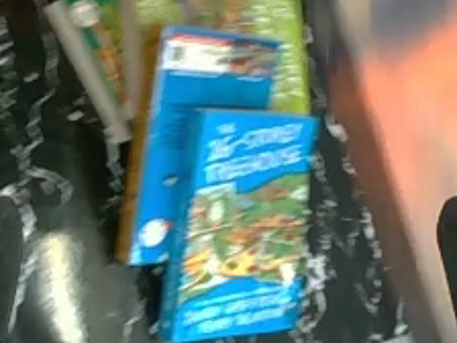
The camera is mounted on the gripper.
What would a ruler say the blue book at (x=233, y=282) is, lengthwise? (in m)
0.20
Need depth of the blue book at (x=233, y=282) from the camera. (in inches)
27
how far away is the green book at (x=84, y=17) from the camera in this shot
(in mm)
666
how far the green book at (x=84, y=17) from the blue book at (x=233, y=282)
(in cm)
26
